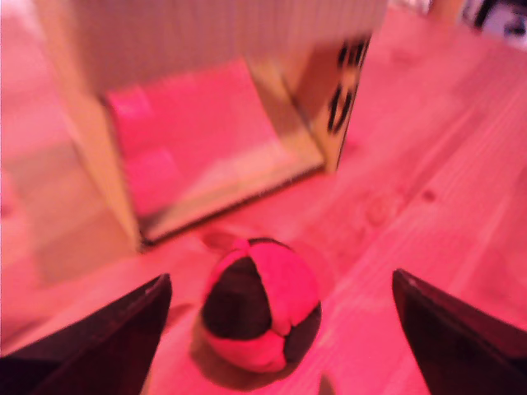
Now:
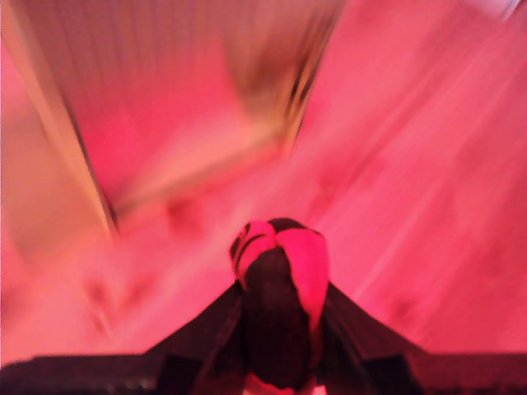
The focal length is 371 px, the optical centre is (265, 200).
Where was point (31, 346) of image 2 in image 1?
hidden
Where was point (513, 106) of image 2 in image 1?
out of view
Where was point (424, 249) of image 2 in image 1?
[514, 262]
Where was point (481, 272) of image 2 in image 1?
out of view
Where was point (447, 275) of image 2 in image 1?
out of view
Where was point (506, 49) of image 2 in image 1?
out of view
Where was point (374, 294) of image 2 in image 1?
hidden
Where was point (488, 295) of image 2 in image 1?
out of view
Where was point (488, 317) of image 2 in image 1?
out of view
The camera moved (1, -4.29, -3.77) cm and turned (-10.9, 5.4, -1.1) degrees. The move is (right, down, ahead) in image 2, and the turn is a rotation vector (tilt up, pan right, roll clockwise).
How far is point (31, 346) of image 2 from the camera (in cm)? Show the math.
Same point in image 1: hidden, so can't triangulate
Depth by eye ≈ 22.3 cm
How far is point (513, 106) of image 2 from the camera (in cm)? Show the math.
Same point in image 1: out of view, so can't triangulate
Depth by eye ≈ 39.8 cm
